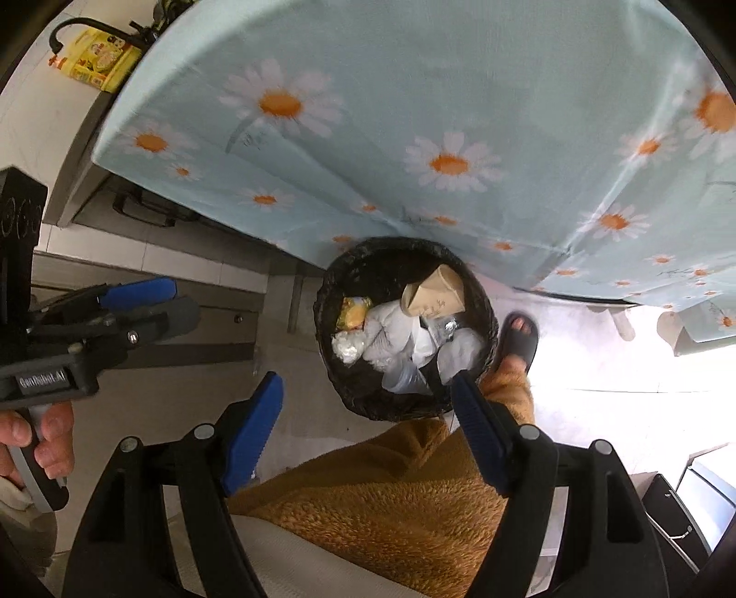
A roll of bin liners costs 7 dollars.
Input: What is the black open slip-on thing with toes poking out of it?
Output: A sandal or slipper
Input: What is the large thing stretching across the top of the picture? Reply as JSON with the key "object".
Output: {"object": "tablecloth"}
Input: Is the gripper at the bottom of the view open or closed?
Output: The gripper is open.
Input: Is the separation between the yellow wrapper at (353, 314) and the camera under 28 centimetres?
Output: nope
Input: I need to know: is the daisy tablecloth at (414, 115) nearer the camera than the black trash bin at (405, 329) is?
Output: yep
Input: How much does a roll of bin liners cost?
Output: 7 dollars
